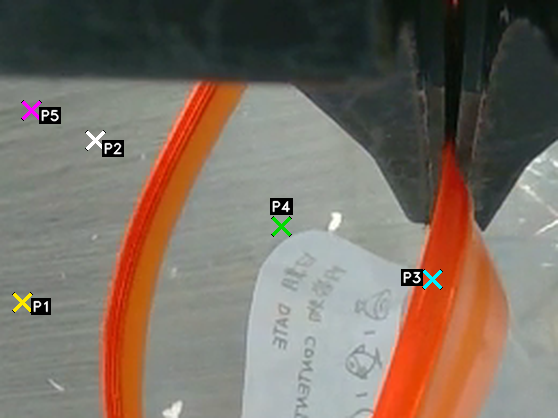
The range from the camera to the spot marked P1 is 0.43 m.
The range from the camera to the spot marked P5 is 0.47 m.
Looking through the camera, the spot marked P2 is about 0.44 m away.
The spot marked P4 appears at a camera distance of 0.37 m.
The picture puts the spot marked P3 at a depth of 0.11 m.
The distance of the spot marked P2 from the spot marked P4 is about 0.12 m.
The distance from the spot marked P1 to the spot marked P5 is 0.10 m.
